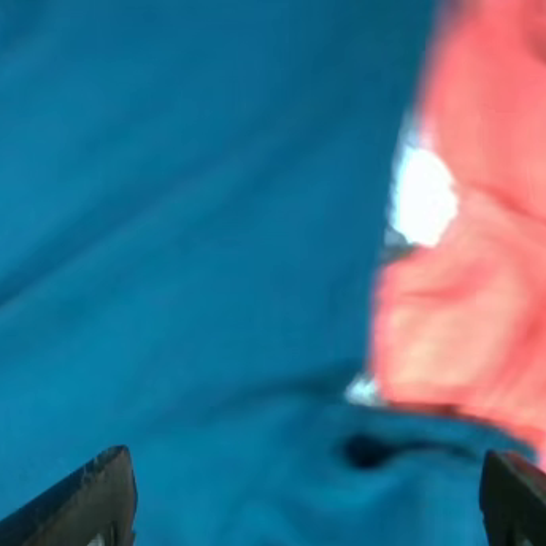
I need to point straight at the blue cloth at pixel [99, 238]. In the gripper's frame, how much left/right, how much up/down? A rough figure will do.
Left: 13 cm / down: 3 cm.
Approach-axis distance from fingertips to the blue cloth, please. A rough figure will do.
About 22 cm.
